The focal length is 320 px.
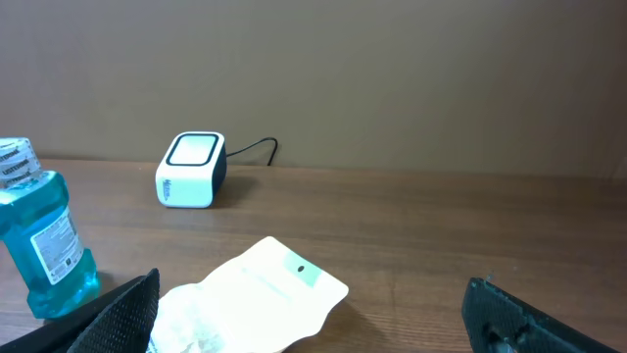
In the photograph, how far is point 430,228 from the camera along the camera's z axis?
446 mm

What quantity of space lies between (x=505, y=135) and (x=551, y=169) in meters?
0.120

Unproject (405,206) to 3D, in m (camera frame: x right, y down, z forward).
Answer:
(0.149, 0.049, 0.501)

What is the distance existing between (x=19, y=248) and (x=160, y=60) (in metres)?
0.416

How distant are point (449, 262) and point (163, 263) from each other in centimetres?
34.7

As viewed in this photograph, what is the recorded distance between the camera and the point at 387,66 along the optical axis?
1.797 feet

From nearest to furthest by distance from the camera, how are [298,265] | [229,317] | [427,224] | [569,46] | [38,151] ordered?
1. [229,317]
2. [298,265]
3. [427,224]
4. [569,46]
5. [38,151]

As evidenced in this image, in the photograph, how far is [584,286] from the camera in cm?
34.7

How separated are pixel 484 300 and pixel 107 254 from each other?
443 mm

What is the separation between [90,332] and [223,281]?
0.884ft

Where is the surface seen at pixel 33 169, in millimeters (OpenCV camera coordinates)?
(-244, -6, 278)

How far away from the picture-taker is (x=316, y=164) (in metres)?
0.644

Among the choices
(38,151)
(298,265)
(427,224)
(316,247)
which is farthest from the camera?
(38,151)

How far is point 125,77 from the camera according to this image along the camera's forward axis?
0.603 meters

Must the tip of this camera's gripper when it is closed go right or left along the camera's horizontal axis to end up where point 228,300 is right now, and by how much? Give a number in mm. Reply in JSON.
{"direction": "left", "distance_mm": 76}

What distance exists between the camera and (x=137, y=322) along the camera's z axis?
8.5 cm

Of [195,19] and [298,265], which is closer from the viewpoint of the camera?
[298,265]

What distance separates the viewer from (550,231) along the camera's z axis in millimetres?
438

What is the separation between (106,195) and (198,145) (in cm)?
18.3

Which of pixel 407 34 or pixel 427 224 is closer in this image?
pixel 427 224

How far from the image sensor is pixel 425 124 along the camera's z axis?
0.586 meters

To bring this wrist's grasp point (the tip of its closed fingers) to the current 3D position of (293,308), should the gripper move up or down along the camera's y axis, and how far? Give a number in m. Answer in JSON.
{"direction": "down", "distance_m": 0.083}

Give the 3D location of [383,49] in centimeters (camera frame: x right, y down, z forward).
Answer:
(12.4, -21.3, 53.6)

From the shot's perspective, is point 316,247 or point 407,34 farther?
point 407,34

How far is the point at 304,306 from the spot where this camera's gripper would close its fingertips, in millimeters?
205

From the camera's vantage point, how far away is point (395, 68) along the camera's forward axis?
1.799 ft

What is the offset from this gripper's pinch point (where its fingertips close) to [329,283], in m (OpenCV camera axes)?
(0.018, 0.067, 0.203)
